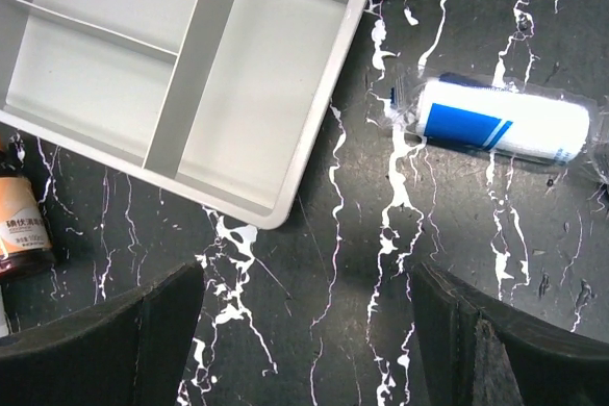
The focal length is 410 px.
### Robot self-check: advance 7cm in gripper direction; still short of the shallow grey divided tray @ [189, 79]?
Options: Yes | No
Yes

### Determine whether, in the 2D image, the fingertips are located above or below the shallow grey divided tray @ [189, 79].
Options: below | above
below

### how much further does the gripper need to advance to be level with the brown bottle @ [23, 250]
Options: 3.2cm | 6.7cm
6.7cm

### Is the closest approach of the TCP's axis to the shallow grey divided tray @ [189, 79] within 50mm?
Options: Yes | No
No

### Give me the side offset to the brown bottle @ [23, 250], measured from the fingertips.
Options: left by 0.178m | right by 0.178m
left by 0.178m

